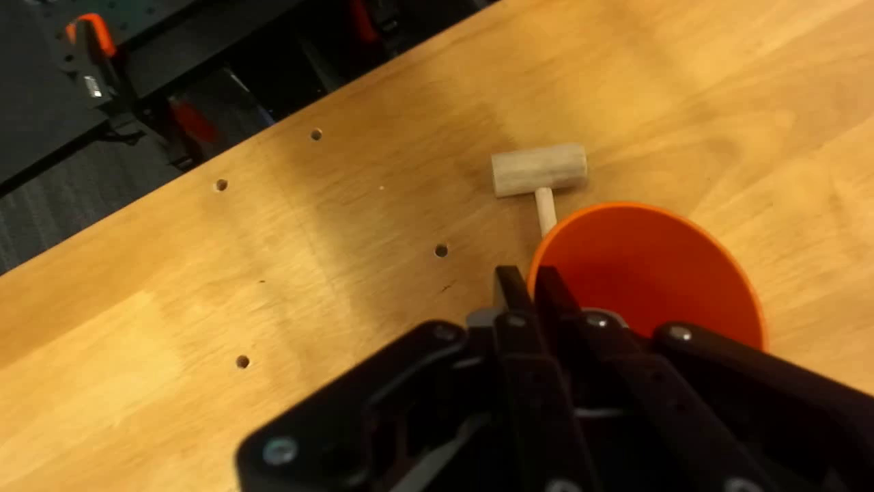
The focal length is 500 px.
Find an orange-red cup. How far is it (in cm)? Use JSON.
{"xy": [656, 263], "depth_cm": 19.1}
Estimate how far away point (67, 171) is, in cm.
135.5
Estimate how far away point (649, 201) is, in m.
0.349
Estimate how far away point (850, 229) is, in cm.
33.4
